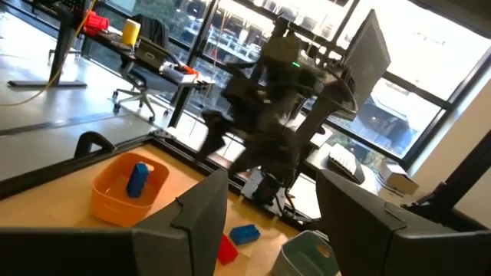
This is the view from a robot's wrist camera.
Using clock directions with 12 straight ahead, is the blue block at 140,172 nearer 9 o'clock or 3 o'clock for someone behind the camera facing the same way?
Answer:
9 o'clock.
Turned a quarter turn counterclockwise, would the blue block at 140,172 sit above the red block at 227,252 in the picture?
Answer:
No.
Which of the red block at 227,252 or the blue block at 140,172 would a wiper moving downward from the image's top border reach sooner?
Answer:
The blue block.
